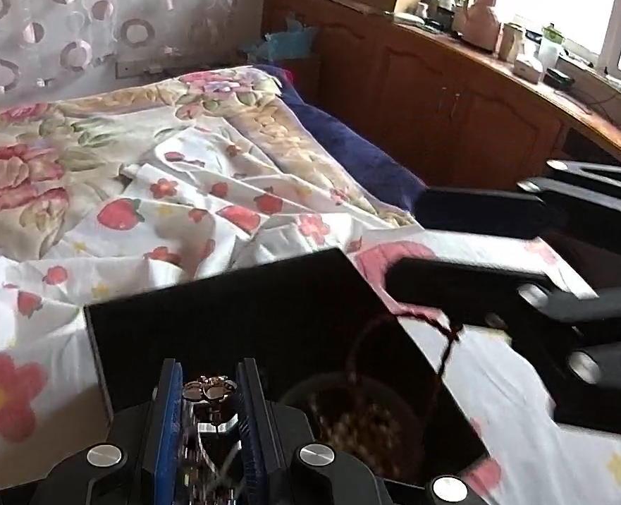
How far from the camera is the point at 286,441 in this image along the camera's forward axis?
0.085 metres

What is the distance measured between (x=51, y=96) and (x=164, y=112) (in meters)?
0.948

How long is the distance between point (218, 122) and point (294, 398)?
3.038 feet

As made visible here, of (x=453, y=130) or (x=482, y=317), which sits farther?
(x=453, y=130)

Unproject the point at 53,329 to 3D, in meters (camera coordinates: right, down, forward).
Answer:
(-0.290, 0.089, 0.427)

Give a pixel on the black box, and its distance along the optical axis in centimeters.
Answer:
[211, 328], 19.1 centimeters

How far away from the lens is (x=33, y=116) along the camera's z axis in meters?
0.901

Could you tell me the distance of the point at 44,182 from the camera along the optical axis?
714 mm

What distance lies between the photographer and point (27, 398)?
0.559ft

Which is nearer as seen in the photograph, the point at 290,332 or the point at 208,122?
the point at 290,332

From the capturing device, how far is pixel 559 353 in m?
0.096

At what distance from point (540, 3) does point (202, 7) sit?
1469mm

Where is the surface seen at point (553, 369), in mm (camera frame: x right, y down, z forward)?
(63, 28, 94)

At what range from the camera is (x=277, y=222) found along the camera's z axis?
0.638 metres

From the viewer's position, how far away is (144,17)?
156.3 centimetres

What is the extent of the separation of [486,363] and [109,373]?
223 mm

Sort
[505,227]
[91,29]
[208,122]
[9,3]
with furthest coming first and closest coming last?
[91,29] → [9,3] → [208,122] → [505,227]

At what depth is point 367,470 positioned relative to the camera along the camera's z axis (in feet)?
0.248
